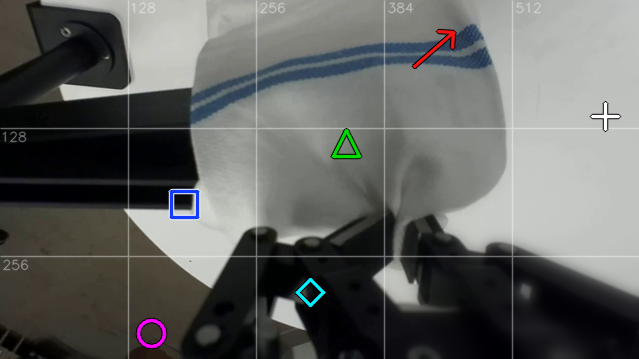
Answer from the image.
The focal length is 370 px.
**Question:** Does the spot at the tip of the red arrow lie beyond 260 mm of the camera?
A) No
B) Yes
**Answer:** A) No

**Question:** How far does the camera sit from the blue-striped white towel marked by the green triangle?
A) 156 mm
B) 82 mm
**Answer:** A) 156 mm

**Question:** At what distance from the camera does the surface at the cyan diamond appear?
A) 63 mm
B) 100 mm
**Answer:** B) 100 mm

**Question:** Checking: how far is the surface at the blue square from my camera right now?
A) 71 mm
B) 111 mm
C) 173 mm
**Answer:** C) 173 mm

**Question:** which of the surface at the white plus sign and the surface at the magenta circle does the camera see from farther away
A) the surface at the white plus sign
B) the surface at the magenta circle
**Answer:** B) the surface at the magenta circle

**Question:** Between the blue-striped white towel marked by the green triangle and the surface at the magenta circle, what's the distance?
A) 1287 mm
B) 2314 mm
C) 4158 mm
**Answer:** B) 2314 mm

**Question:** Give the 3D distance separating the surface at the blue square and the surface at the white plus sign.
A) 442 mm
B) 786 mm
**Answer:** A) 442 mm

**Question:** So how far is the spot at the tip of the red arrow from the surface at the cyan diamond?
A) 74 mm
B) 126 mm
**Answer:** B) 126 mm

